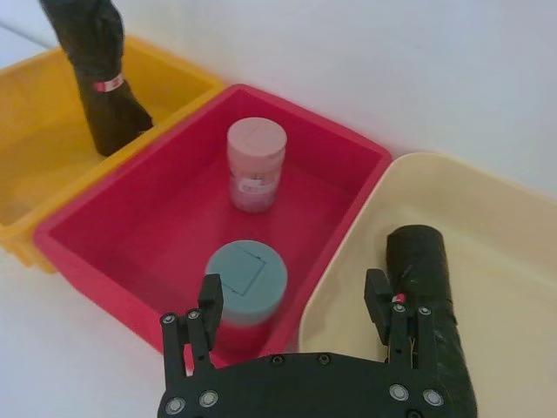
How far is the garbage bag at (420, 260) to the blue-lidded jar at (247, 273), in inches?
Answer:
The distance is about 6.1 in.
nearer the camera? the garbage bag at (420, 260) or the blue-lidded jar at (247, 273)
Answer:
The blue-lidded jar.
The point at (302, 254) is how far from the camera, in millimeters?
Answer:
It's roughly 318 mm from the lens.
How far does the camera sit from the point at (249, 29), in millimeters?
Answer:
The depth is 332 mm.
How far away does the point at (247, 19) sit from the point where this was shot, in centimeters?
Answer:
That's 32.7 cm.
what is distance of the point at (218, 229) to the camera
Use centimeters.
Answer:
I'd say 32.3 cm.
